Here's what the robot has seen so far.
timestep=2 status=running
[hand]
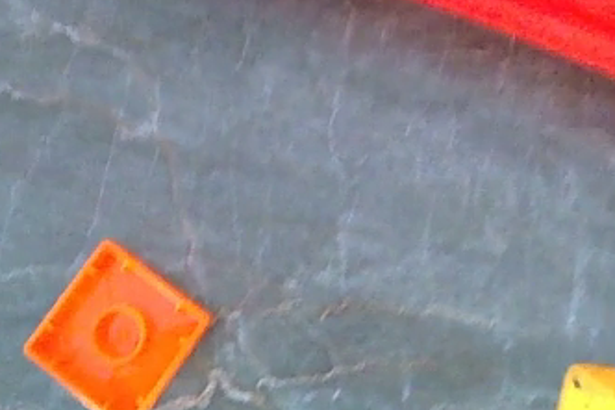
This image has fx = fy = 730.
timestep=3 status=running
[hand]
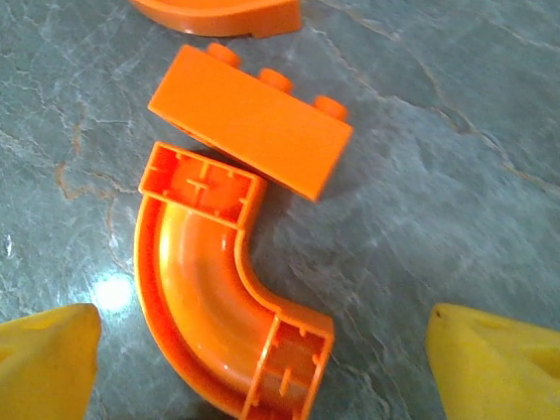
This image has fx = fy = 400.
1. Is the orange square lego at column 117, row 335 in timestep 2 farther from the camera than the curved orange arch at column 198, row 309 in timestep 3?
yes
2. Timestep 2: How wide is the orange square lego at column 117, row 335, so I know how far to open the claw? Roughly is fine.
about 3 cm
